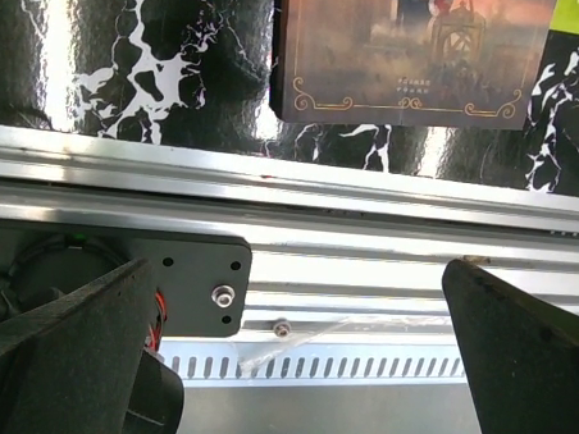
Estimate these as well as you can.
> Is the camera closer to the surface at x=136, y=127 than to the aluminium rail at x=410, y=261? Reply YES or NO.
YES.
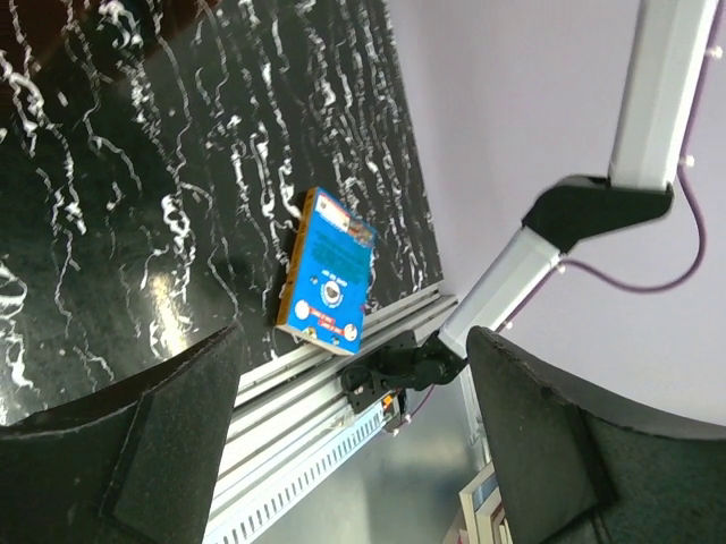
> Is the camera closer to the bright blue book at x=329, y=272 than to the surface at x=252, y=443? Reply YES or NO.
NO.
